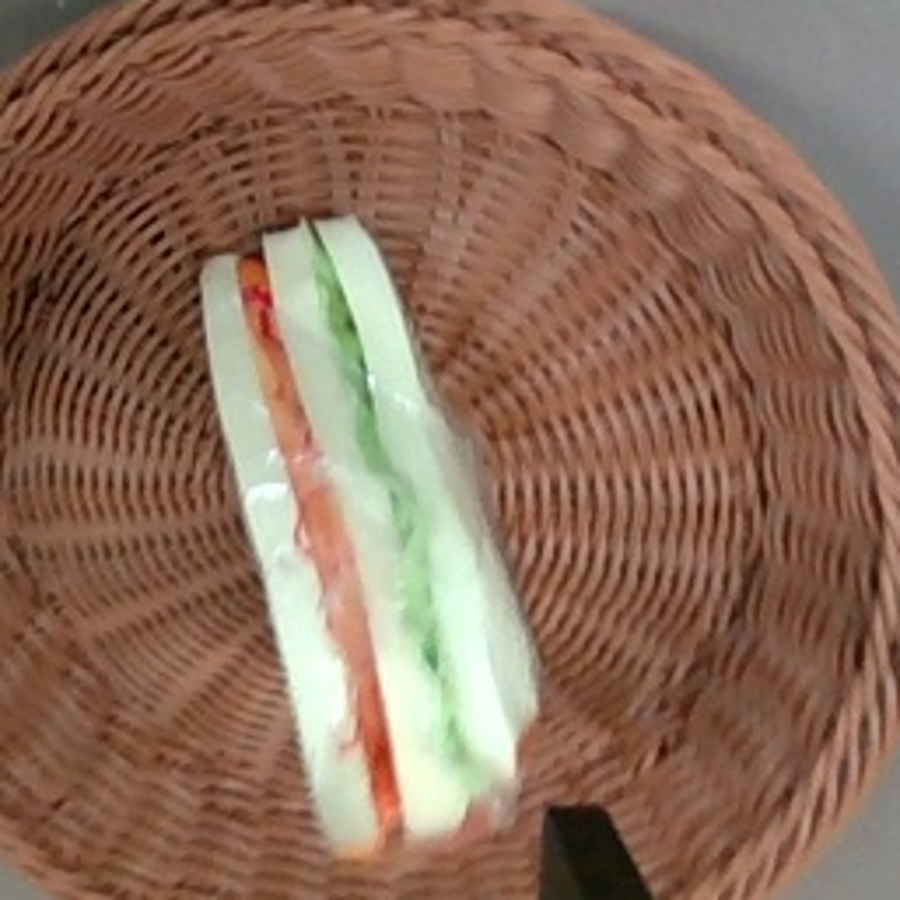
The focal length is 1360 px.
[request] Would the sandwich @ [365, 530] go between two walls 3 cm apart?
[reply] no
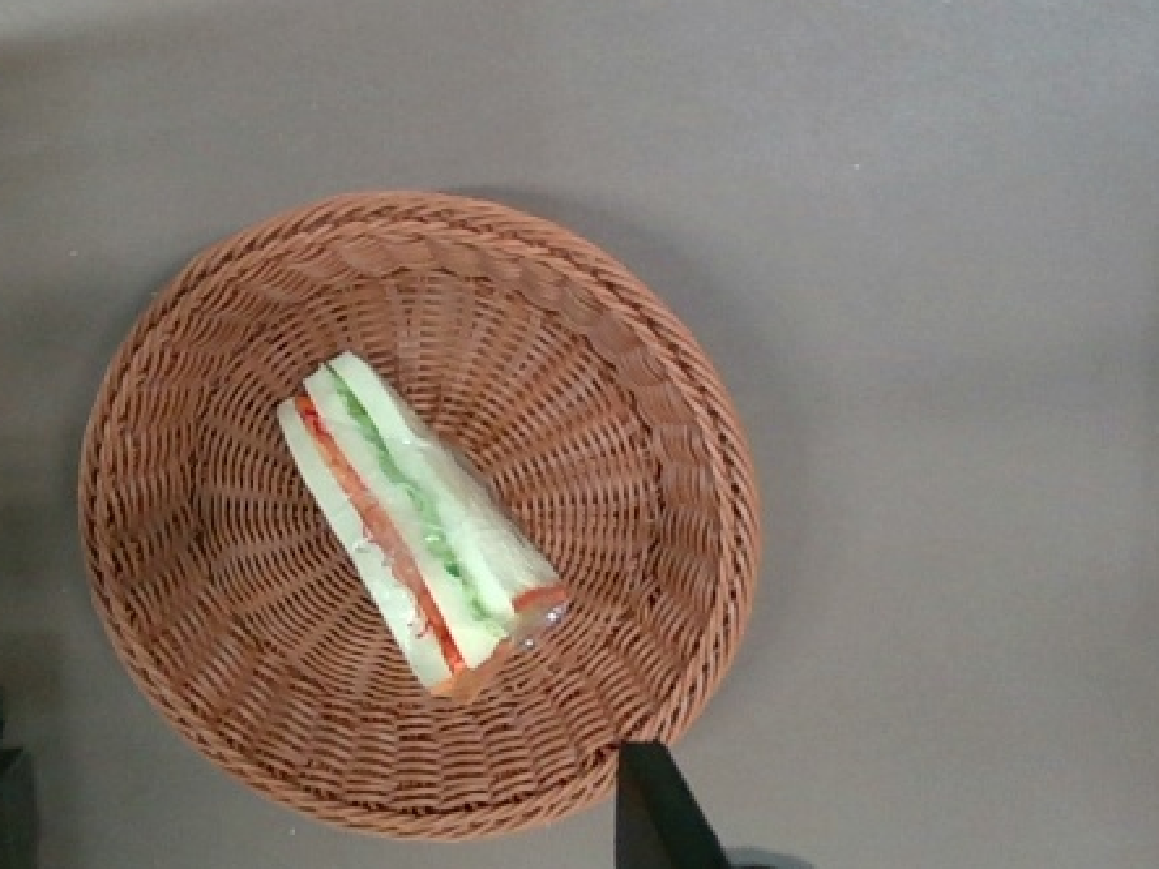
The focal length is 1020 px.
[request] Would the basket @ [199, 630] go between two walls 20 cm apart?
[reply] no
